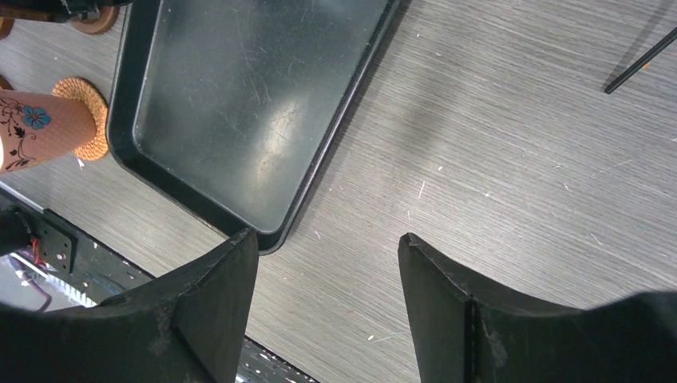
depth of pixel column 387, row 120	0.297 m
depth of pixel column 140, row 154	0.399 m
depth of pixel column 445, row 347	0.089 m
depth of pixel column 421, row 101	0.283 m
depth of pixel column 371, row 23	0.280 m
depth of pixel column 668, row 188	0.243 m
